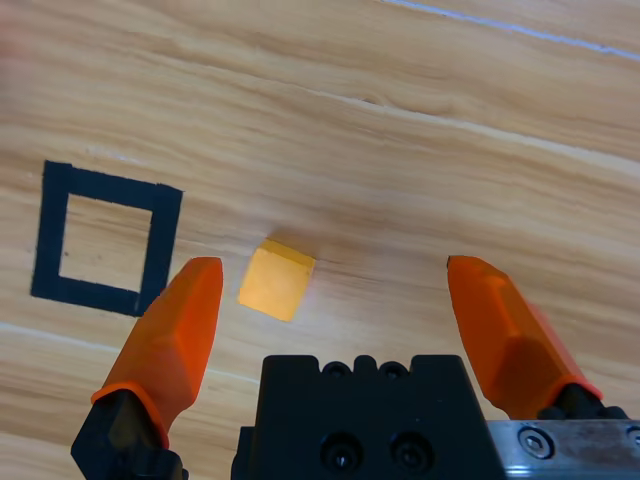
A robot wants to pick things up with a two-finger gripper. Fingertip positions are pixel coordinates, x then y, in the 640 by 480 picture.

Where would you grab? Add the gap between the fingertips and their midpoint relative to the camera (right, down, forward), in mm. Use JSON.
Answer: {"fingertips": [[239, 259], [319, 290]], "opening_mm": 60, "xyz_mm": [-28, 19, 278]}

